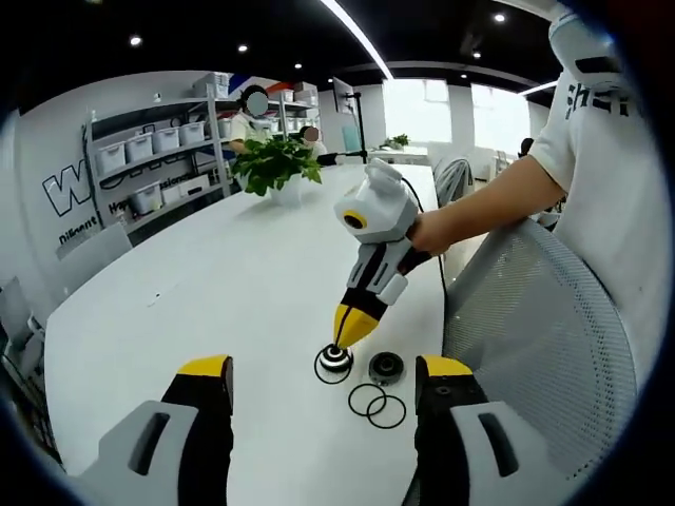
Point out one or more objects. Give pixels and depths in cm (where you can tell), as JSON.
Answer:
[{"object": "mesh chair", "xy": [527, 317]}, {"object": "potted plant", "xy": [275, 162], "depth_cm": 79.5}]

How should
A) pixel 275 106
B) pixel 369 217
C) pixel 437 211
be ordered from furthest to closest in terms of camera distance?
pixel 275 106 > pixel 437 211 > pixel 369 217

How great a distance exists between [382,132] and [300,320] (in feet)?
19.42

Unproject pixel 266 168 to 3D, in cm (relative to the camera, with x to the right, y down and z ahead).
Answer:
(-26.1, -35.0, 80.2)

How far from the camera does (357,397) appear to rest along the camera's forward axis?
222mm

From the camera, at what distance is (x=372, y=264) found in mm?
258

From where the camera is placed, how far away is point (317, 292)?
1.316ft

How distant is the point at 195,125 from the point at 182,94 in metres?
0.94

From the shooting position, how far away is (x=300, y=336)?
12.31 inches

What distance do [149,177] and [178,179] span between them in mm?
455

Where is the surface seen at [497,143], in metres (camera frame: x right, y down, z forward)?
(4.112, -2.834, 3.911)

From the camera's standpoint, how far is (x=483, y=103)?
358.5 centimetres

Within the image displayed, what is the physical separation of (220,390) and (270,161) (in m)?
0.86

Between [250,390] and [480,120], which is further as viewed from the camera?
[480,120]

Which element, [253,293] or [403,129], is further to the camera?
[403,129]

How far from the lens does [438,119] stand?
4.33 meters

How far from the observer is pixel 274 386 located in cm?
24.1

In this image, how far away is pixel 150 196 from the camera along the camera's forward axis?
1.63 metres
